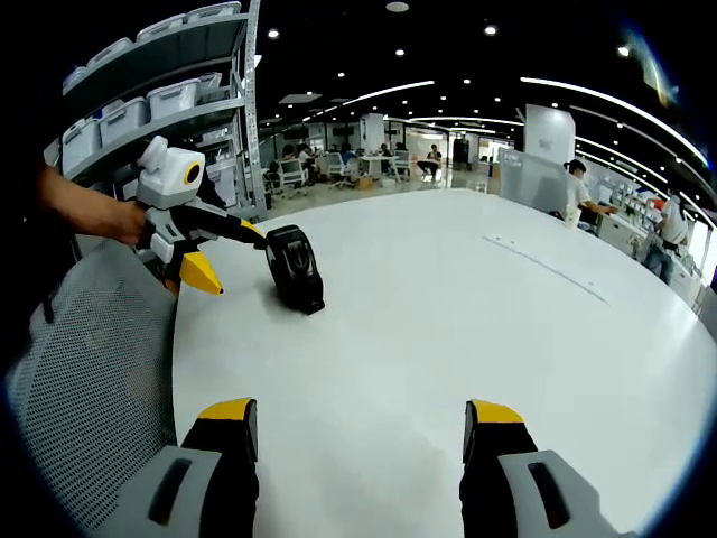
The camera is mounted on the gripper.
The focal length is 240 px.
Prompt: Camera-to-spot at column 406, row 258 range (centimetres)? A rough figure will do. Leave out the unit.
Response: 37

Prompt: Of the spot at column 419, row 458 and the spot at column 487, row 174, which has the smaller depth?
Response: spot at column 419, row 458

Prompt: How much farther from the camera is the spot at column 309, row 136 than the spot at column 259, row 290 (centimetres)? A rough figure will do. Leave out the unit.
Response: 448

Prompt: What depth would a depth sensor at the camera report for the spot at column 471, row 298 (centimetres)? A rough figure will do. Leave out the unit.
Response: 28

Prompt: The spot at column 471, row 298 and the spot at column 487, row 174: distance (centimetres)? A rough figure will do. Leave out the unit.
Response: 561

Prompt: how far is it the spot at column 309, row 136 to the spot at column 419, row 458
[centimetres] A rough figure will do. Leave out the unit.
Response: 611

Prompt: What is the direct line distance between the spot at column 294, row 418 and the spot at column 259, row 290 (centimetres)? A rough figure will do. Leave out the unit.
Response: 20

